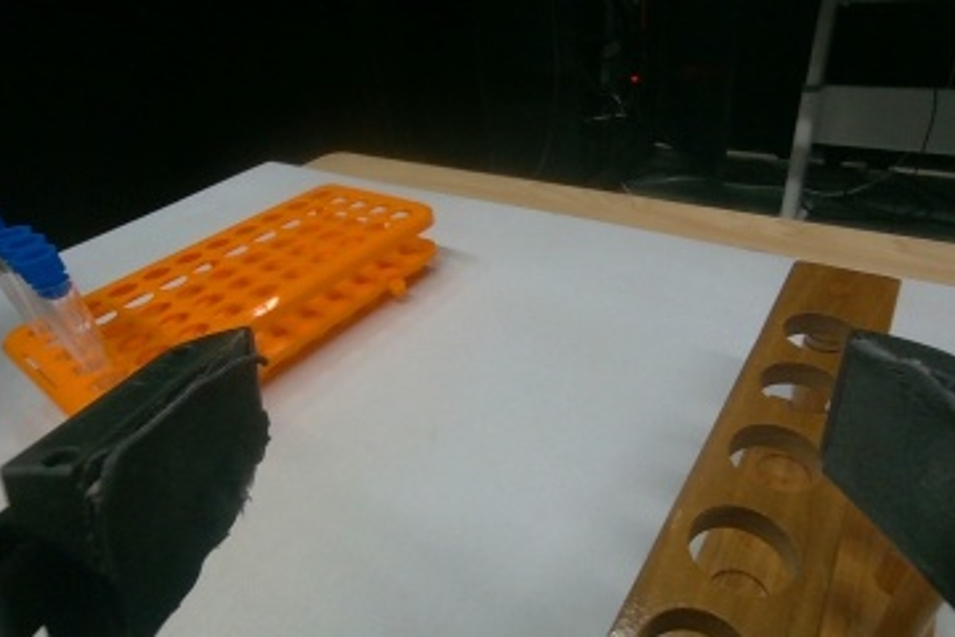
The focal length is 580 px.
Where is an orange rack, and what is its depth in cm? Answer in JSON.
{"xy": [298, 269], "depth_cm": 35.1}
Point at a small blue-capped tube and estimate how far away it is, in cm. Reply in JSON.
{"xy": [35, 261], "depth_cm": 23.5}
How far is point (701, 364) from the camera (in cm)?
30.4
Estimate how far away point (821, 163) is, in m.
1.90
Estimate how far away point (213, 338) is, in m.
0.08
